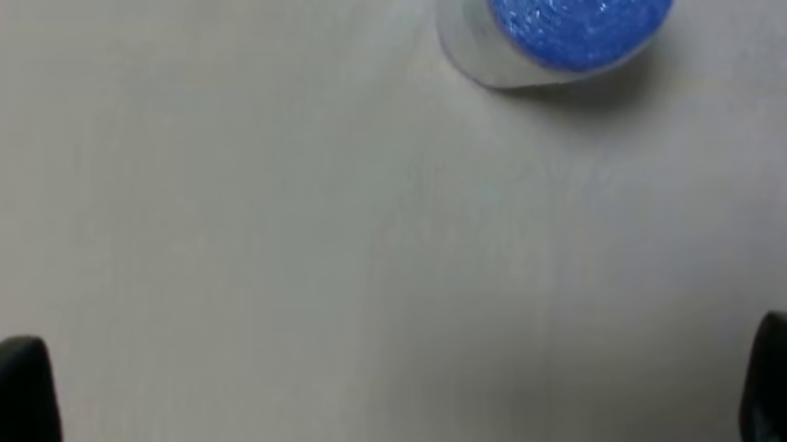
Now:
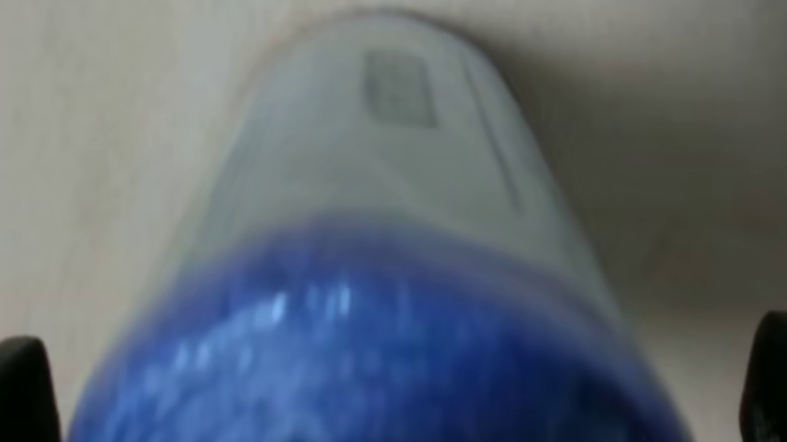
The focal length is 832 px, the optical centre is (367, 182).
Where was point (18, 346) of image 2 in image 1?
on the gripper
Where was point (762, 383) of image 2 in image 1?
on the gripper
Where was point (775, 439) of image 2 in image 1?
on the gripper
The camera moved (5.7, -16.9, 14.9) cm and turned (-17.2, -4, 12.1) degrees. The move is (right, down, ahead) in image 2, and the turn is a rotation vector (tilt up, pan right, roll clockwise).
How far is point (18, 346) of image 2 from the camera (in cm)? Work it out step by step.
Match in image 1: it moves with the camera, so can't triangulate
Depth ≈ 11.7 cm
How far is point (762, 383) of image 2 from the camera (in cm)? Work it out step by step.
Match in image 1: it moves with the camera, so can't triangulate
Depth ≈ 11.4 cm
